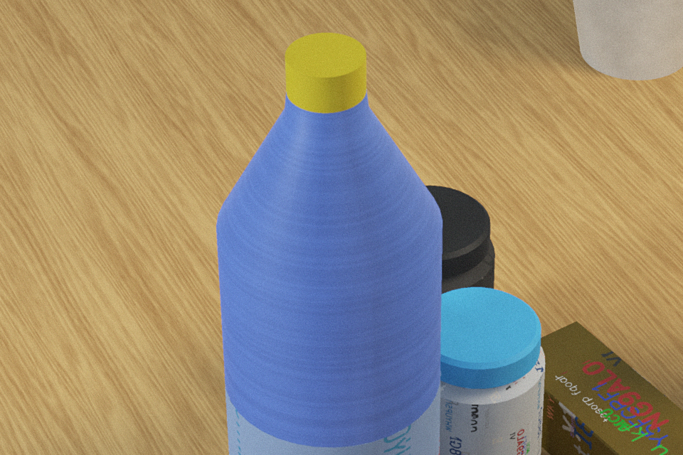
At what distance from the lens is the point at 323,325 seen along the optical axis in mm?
918

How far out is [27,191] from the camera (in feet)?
4.437

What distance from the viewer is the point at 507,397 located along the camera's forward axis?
1.049 m

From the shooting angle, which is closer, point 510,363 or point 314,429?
point 314,429

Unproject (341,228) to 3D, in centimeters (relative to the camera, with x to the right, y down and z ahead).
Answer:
(0.0, 0.0, 90.4)

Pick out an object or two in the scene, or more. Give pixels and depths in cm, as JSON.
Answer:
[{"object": "jar", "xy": [490, 375], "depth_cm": 104.1}]

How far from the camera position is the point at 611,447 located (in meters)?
1.125

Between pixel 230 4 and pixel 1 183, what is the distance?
8.67 inches

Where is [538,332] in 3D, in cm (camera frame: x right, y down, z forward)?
(8.6, 4.6, 105.6)

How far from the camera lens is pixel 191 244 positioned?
131.2 centimetres

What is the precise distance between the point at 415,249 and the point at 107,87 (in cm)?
54.7

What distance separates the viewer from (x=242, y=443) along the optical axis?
981 millimetres

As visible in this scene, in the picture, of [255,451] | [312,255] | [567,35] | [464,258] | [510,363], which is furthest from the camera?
[567,35]

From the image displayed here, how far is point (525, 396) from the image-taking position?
3.460ft

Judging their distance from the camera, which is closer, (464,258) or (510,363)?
(510,363)

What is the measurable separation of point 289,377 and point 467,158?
1.488 feet

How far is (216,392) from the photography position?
121.6 cm

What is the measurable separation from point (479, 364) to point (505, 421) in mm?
34
